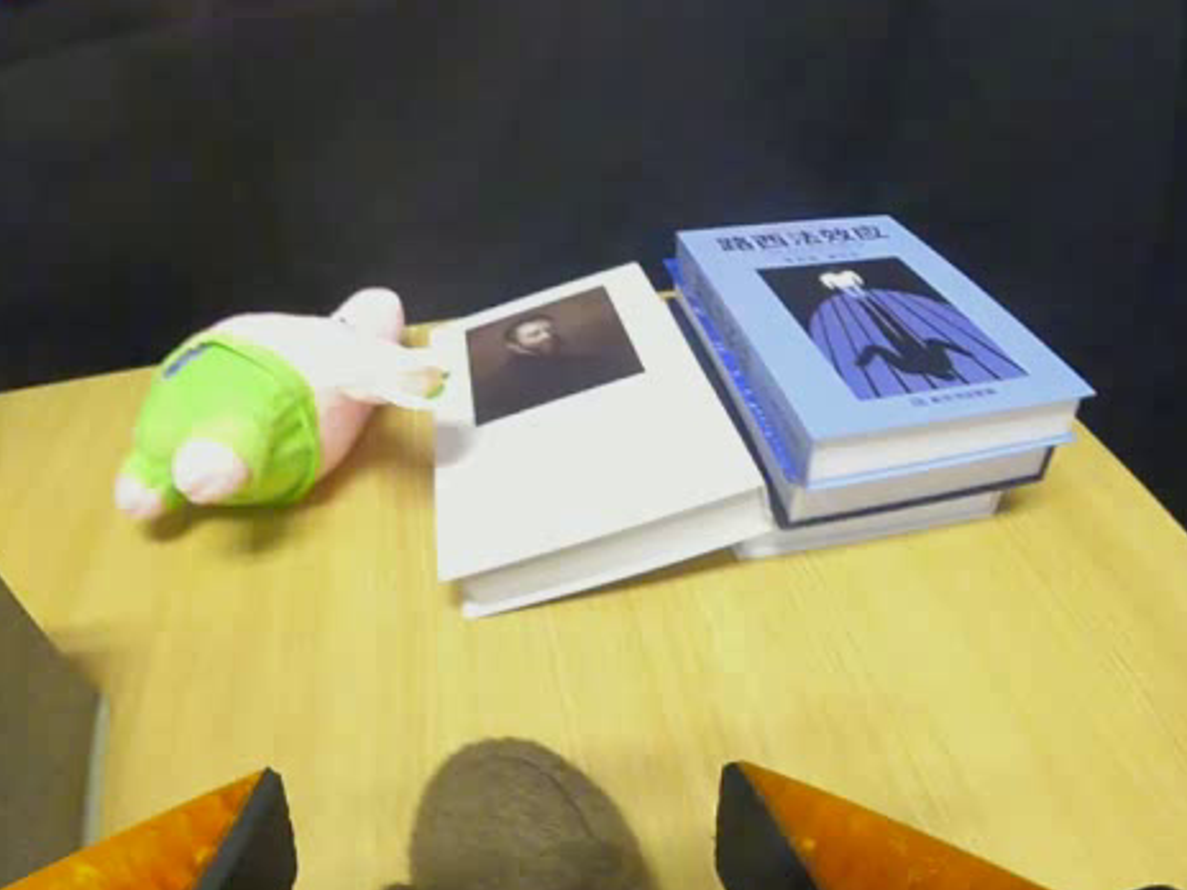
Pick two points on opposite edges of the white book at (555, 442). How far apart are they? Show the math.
Physical span ≈ 15.8 cm
Edge pixels: (435, 479), (717, 394)
Apparent span = √((717 − 435)² + (479 − 394)²) = 295 px
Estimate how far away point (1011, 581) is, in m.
0.368
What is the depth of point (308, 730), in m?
0.358
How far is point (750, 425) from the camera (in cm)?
41.8
